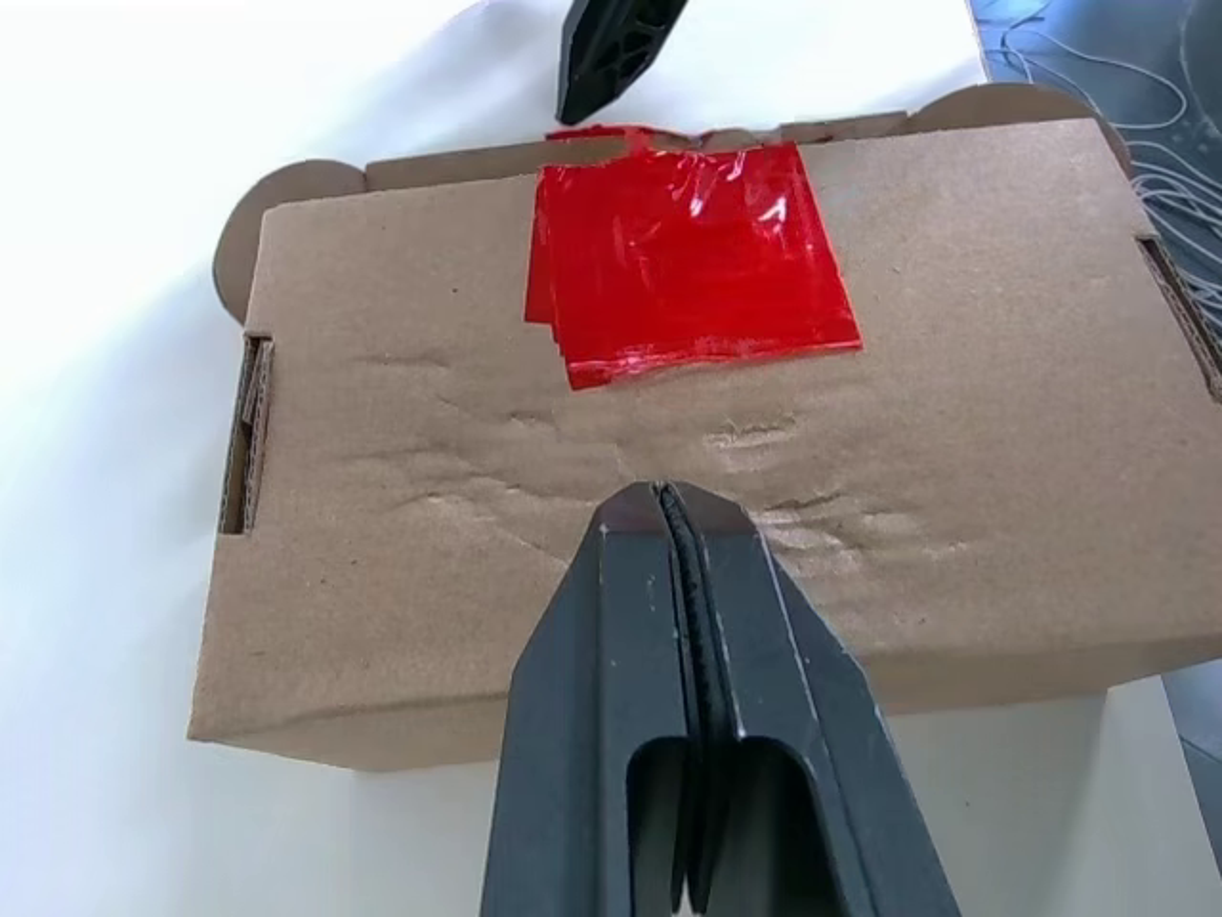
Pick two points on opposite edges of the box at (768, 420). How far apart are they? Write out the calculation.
Actual span ~ 14.7 cm
Edge pixels: (255, 476), (1201, 374)
Span in the image = sqrt((1201 - 255)**2 + (476 - 374)**2) = 951 px
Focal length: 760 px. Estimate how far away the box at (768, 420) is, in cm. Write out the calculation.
Distance = focal length * actual span / span in the image = 760 * 14.7 / 951 = 11.7 cm
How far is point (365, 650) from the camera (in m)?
0.101
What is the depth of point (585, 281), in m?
0.127
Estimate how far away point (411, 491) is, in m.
0.113
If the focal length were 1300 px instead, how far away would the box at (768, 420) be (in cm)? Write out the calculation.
Distance = focal length * actual span / span in the image = 1300 * 14.7 / 951 = 20.1 cm
